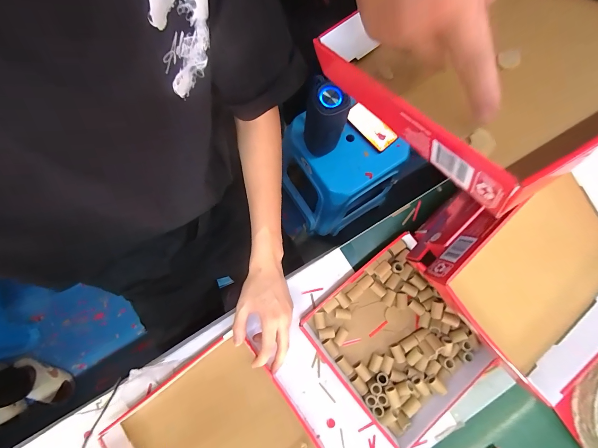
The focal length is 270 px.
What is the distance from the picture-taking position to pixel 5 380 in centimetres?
107.0

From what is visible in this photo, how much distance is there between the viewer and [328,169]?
2.618 ft

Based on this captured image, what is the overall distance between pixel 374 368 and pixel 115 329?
1215 mm

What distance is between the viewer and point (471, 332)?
447 mm

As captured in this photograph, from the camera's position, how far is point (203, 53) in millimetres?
284

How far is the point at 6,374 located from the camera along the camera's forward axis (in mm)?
1087

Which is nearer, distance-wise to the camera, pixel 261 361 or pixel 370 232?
pixel 261 361

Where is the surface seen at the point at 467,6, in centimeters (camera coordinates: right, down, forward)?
(10.4, -13.5, 16.9)

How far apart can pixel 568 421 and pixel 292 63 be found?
70.8 cm

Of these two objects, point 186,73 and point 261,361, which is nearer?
point 186,73

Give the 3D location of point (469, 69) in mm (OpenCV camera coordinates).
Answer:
(121, -110, 194)

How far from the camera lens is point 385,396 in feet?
1.361

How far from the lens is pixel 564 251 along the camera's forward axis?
15.88 inches

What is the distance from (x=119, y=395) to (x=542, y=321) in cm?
67.5

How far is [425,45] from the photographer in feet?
0.657

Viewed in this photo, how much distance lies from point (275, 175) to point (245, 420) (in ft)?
1.304

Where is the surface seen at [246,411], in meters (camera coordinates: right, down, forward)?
(-0.087, 0.307, 0.447)

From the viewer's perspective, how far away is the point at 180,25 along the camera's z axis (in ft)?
0.835

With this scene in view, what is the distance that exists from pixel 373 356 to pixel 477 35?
429mm

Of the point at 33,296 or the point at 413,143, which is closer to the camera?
the point at 413,143

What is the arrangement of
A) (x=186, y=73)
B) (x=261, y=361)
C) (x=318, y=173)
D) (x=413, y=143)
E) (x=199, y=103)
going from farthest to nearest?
1. (x=318, y=173)
2. (x=261, y=361)
3. (x=199, y=103)
4. (x=186, y=73)
5. (x=413, y=143)

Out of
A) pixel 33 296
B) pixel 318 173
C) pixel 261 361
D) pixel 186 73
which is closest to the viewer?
pixel 186 73

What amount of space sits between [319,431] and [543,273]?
430 mm
